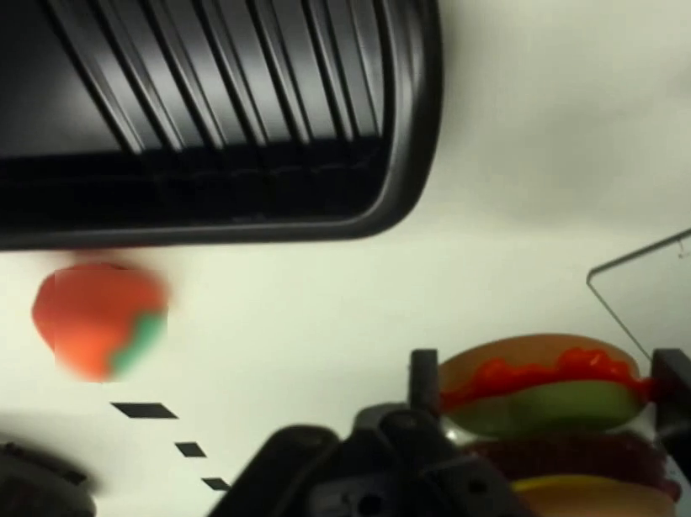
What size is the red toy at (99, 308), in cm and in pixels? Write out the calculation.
Actual size: about 5.5 cm
Edge pixels: (55, 357), (139, 265)
Apparent size = sqrt((139 - 55)^2 + (357 - 265)^2) = 125 px
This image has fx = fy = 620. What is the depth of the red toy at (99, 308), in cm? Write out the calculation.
Depth = focal length * actual size / apparent size = 620 * 5.5 / 125 = 27.3 cm
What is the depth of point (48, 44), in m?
0.219
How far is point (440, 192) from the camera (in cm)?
24.3
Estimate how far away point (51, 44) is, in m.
0.219
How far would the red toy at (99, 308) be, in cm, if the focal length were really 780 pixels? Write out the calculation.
Depth = focal length * actual size / apparent size = 780 * 5.5 / 125 = 34.3 cm
